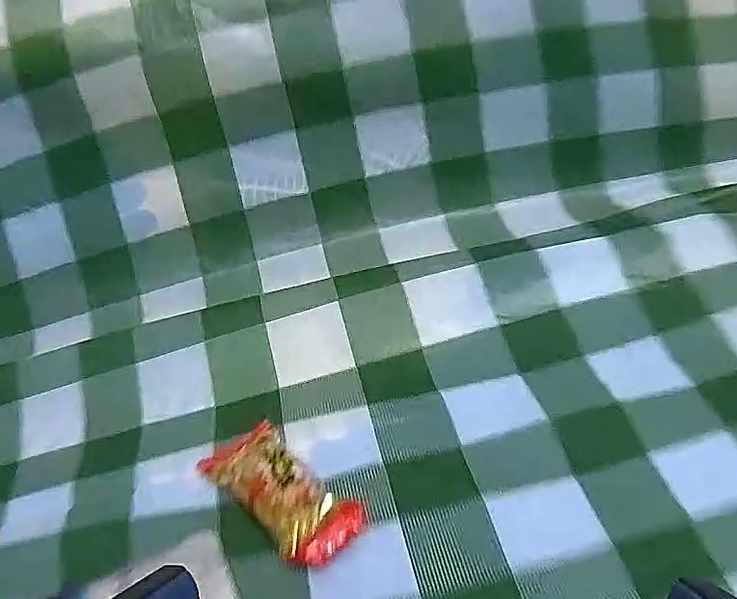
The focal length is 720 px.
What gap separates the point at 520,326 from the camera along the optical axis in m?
0.288

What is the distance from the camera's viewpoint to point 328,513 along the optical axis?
0.710ft

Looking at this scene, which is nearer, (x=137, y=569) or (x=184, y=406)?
(x=137, y=569)

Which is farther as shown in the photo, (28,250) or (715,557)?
(28,250)

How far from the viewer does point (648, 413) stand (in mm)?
240

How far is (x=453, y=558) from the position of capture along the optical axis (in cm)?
20.3

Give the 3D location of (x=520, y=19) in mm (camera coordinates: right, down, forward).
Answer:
(69, -136, 324)

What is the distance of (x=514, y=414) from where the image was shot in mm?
250

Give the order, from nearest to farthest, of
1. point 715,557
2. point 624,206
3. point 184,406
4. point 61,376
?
point 715,557
point 184,406
point 61,376
point 624,206

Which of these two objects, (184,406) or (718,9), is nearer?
(184,406)

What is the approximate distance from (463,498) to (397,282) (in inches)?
4.82

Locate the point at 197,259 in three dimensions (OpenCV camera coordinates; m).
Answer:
(-0.084, -0.021, 0.348)

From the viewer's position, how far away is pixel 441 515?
0.217 m

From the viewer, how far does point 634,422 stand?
23.8 cm

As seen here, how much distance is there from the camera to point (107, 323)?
335 millimetres

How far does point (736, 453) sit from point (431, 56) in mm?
220

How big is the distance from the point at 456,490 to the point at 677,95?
242 millimetres

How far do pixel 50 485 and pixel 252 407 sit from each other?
8.8 centimetres

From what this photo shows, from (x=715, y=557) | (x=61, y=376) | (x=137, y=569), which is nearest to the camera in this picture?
(x=715, y=557)

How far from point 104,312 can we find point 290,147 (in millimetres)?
120

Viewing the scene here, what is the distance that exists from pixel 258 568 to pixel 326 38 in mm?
231

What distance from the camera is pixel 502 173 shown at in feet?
1.151

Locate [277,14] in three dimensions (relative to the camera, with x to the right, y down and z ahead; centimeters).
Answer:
(-4.3, -13.2, 31.5)
